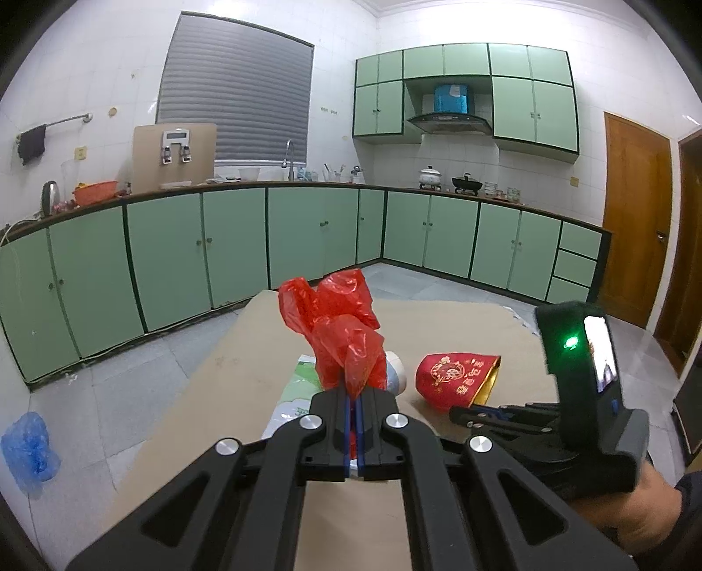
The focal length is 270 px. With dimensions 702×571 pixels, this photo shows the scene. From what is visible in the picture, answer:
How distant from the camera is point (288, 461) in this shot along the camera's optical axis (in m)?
0.065

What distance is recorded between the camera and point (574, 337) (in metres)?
0.101

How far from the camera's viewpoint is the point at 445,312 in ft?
1.700

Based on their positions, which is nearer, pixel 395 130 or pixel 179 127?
pixel 179 127

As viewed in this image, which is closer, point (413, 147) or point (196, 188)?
point (196, 188)

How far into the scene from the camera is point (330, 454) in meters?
0.074

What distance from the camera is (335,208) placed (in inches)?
80.42

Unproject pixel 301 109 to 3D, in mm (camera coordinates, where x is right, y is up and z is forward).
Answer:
(-470, 1777, 2036)

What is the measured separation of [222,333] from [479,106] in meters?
3.086

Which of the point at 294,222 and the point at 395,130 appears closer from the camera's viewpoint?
the point at 294,222

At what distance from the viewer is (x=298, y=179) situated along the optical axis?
7.447 feet

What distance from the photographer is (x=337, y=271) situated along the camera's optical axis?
2283 mm

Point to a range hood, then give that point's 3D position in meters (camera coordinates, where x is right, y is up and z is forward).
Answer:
(450,123), at (0.926, 1.645, 2.007)

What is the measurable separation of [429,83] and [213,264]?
2.658 metres

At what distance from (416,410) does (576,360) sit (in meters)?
0.208

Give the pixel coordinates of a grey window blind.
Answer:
[235,101]

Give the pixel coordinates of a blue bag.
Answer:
(29, 453)

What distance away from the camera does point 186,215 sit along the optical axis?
3.883 ft

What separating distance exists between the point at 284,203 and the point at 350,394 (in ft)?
5.739

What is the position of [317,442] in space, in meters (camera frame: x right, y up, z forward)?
(-0.011, -0.047, 0.079)

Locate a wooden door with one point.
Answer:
(636, 215)
